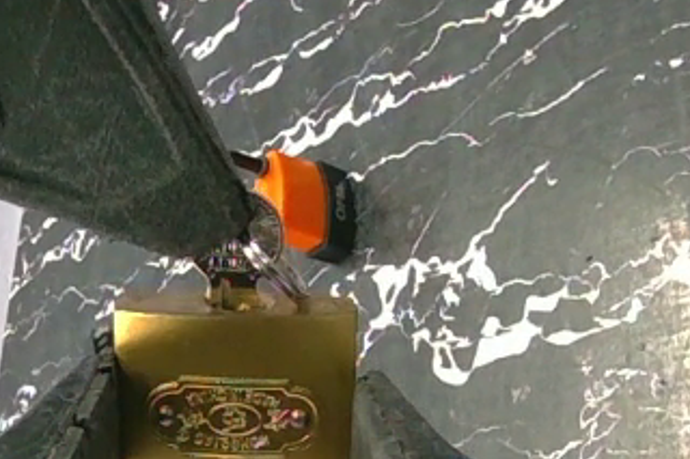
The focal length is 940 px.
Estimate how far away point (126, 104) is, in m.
0.126
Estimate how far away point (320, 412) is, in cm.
14.0
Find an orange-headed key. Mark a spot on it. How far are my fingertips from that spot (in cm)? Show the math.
Where the fingertips would meet: pixel (235, 381), depth ~ 14.9 cm
Orange-headed key: pixel (309, 190), depth ~ 42.1 cm
Ahead = object depth - fingertip depth = 42.1 - 14.9 = 27.2 cm
Right of the fingertips ~ 2.9 cm
Down from the fingertips ~ -5.3 cm
Total distance = sqrt(ahead**2 + right**2 + down**2) = sqrt(27.2**2 + 2.9**2 + (-5.3)**2) = 27.9 cm
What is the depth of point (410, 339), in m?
0.382
